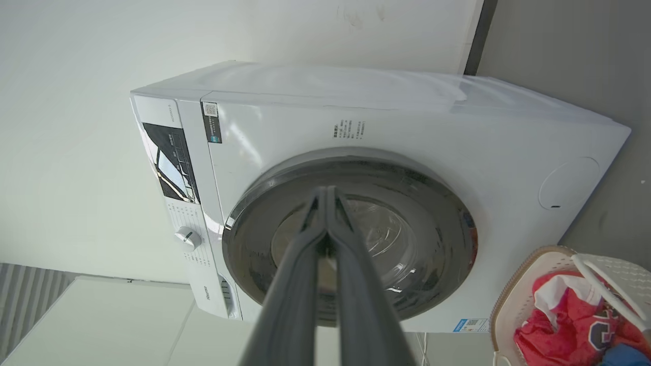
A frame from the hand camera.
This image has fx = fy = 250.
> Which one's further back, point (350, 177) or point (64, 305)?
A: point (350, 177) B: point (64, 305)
B
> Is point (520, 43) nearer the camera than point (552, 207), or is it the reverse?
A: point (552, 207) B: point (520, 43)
A
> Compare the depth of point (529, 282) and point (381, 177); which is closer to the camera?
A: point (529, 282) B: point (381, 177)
B
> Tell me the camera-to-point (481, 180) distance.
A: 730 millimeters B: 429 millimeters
B
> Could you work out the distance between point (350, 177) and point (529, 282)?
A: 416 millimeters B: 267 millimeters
A
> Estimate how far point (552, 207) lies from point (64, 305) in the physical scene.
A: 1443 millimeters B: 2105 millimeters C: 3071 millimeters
B
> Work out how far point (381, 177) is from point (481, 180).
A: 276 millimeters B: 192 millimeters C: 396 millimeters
B
